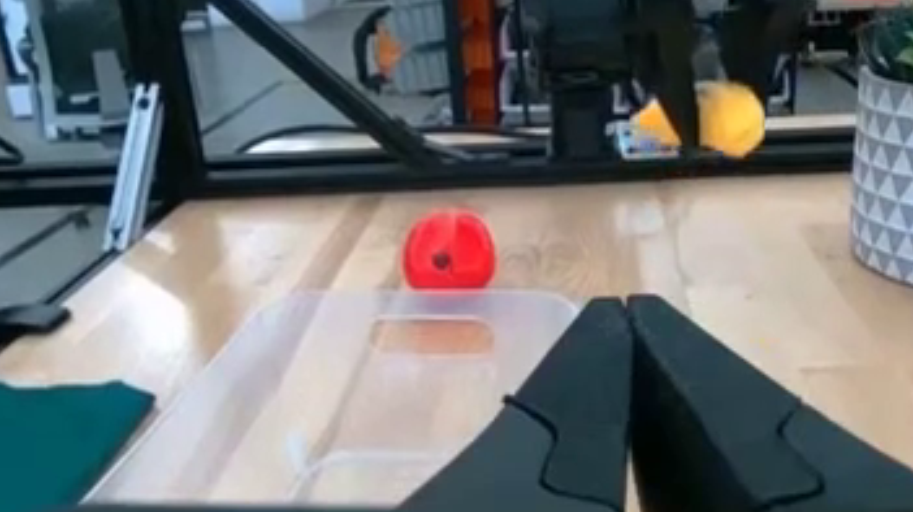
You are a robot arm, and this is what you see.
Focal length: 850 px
Depth to the red fruit, please.
A: 86 cm
B: 53 cm
C: 141 cm
D: 32 cm
Answer: B
Please check if the red fruit's width goes beyond 11 cm.
A: No
B: Yes
Answer: A
